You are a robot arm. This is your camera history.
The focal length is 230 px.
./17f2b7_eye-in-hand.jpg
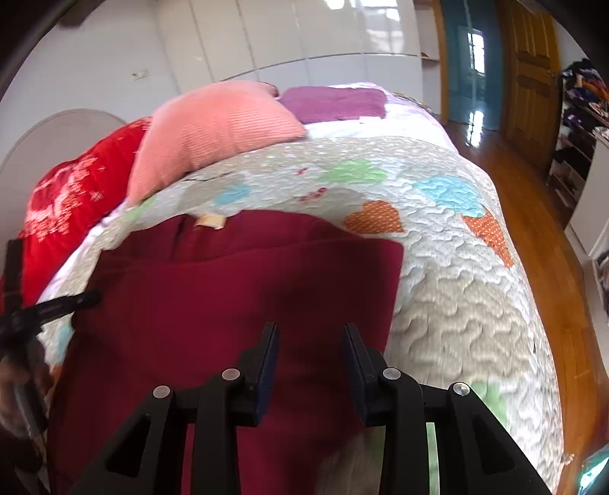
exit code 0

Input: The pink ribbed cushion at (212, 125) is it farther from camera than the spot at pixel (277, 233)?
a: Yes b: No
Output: a
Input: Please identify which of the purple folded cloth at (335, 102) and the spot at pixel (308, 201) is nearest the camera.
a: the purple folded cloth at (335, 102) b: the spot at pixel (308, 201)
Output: b
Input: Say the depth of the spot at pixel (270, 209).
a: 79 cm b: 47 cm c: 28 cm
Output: c
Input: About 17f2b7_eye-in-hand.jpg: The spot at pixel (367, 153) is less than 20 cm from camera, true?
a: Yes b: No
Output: b
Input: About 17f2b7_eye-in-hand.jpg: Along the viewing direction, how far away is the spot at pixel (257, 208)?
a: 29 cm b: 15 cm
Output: a
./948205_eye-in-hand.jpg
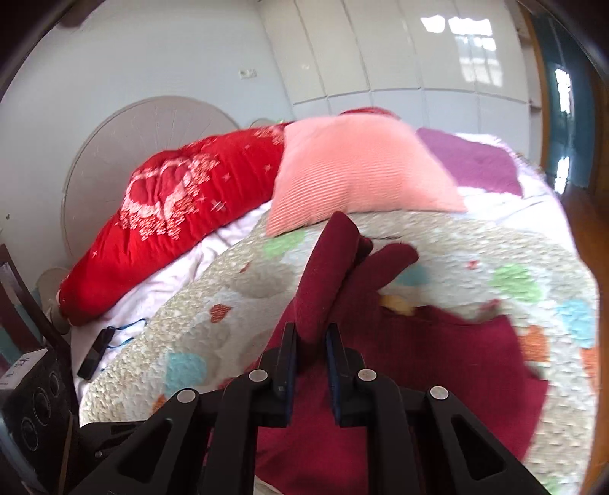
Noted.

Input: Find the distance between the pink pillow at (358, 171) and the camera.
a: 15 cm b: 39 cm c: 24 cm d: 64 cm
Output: b
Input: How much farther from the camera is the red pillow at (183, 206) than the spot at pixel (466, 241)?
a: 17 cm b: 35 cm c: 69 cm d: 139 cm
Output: a
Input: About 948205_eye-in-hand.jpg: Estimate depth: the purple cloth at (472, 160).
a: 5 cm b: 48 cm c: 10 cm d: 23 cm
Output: b
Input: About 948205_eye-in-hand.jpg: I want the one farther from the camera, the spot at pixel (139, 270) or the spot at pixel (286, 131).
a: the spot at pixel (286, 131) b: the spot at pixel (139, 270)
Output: a
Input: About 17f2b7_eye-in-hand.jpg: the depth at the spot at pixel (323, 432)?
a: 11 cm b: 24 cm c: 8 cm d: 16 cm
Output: a
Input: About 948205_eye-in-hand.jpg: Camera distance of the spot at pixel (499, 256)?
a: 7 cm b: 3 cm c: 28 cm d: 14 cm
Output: c
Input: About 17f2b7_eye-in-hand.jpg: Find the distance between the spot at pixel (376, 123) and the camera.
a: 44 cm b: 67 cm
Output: a
